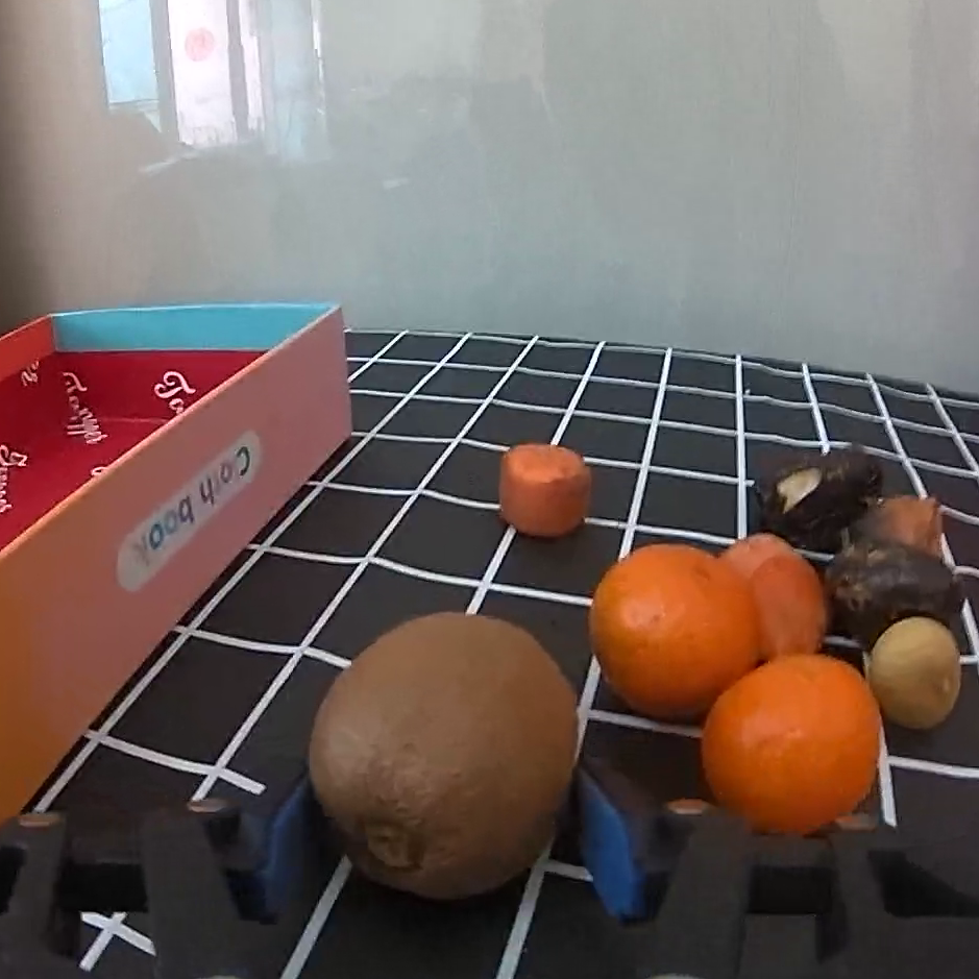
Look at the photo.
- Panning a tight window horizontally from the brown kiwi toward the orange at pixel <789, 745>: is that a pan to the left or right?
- Right.
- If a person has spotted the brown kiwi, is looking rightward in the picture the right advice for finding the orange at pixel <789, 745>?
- Yes.
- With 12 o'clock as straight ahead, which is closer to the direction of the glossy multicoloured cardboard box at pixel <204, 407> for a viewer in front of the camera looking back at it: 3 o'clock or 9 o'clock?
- 3 o'clock.
